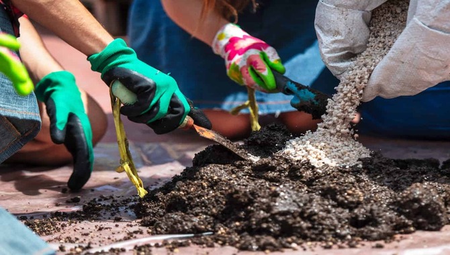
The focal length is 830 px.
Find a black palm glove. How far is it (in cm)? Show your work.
Pixel: (146, 88)
Edges: (101, 51), (207, 127)
Size in pixels = √((207 − 101)² + (127 − 51)²) = 130 px
Physical size ≈ 20.4 cm
Distance = focal length × physical size / size in pixels = 830 × 20.4 / 130 = 130.2 cm
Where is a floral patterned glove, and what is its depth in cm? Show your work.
Pixel: (247, 58)
Edges: (218, 31), (277, 91)
Size in pixels = √((277 − 218)² + (91 − 31)²) = 84 px
Physical size ≈ 15.5 cm
Distance = focal length × physical size / size in pixels = 830 × 15.5 / 84 = 153.2 cm
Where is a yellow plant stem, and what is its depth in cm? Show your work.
Pixel: (124, 149)
Edges: (109, 90), (139, 196)
Size in pixels = √((139 − 109)² + (196 − 90)²) = 110 px
Physical size ≈ 17.3 cm
Distance = focal length × physical size / size in pixels = 830 × 17.3 / 110 = 130.5 cm
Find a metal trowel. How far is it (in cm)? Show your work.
Pixel: (187, 123)
Edges: (113, 87), (258, 160)
Size in pixels = √((258 − 113)² + (160 − 87)²) = 162 px
Physical size ≈ 25.2 cm
Distance = focal length × physical size / size in pixels = 830 × 25.2 / 162 = 129.1 cm
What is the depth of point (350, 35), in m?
1.323
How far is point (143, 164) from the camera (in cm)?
164.9
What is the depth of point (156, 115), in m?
1.286
